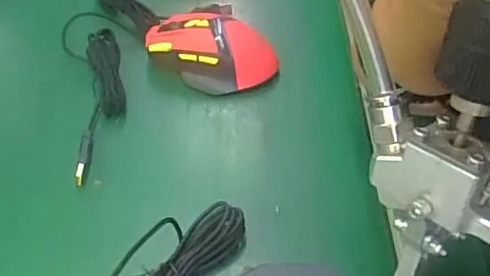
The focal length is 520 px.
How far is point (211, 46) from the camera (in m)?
0.441
